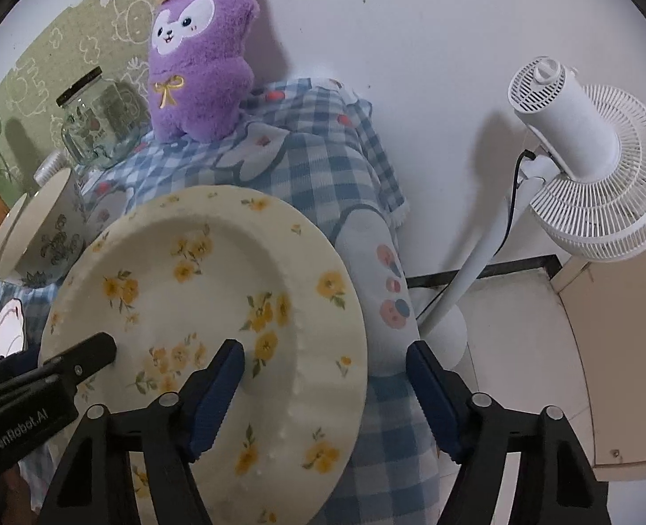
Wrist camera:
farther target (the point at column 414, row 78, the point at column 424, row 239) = the point at column 424, row 239
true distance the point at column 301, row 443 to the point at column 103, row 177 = 38.2 cm
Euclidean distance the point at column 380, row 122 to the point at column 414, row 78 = 9.4 cm
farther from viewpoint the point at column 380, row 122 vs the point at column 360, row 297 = the point at column 380, row 122
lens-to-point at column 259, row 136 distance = 23.0 cm
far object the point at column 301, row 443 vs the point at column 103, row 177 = the point at column 103, row 177
